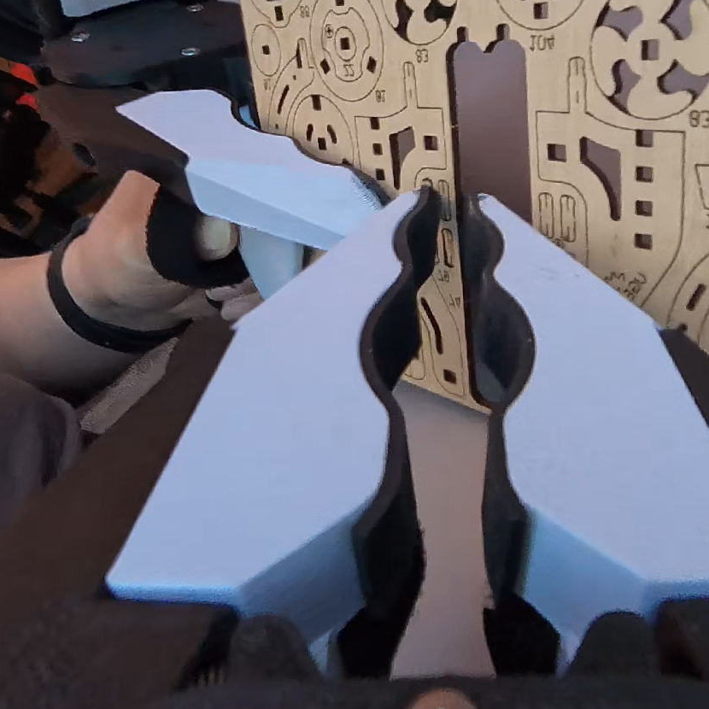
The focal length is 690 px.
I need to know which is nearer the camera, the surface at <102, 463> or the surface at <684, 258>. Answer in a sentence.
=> Between the surface at <102, 463> and the surface at <684, 258>, the one that comes first in depth is the surface at <102, 463>.
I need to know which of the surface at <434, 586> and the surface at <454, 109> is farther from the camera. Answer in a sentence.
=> As for the surface at <434, 586> and the surface at <454, 109>, the farther away is the surface at <434, 586>.
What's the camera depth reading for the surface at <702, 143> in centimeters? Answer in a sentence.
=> From the lens, the surface at <702, 143> is about 9.9 centimeters away.
